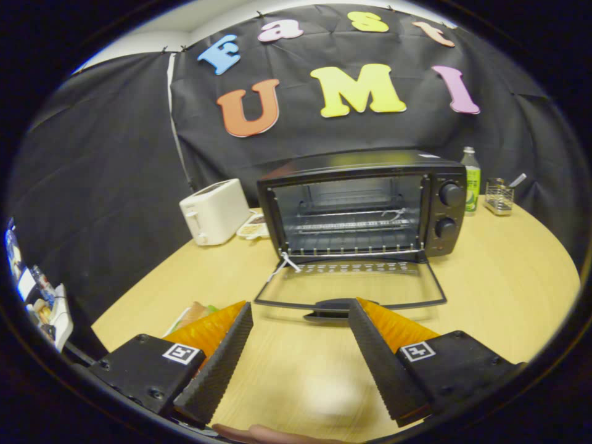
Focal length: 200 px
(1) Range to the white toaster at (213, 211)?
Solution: Close to 0.511 m.
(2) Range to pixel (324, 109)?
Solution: Close to 0.693 m.
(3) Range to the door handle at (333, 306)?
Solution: Close to 0.231 m.
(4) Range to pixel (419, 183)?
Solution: Close to 0.266 m.
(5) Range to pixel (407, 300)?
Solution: Close to 0.247 m.
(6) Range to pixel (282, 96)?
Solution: Close to 0.711 m.
